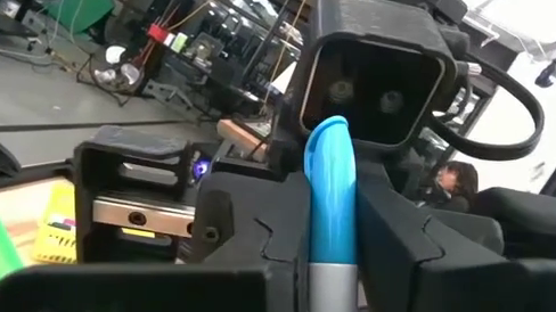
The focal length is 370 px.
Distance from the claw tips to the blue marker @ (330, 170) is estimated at 0.6 in.
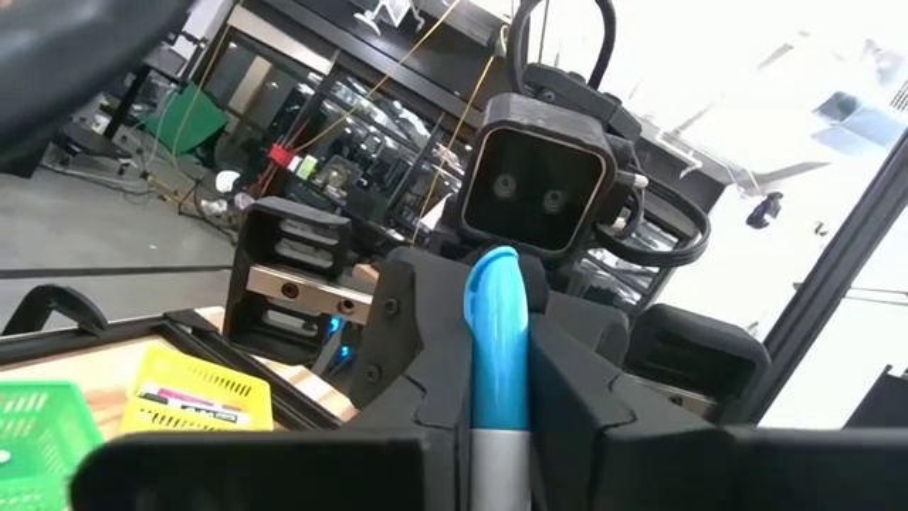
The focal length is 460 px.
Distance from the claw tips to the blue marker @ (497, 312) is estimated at 0.7 in.
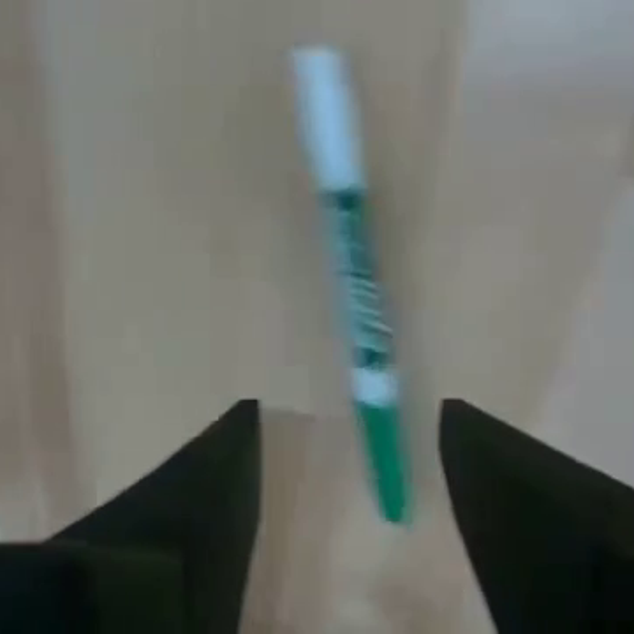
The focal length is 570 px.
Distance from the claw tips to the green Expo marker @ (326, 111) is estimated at 2.7 in.
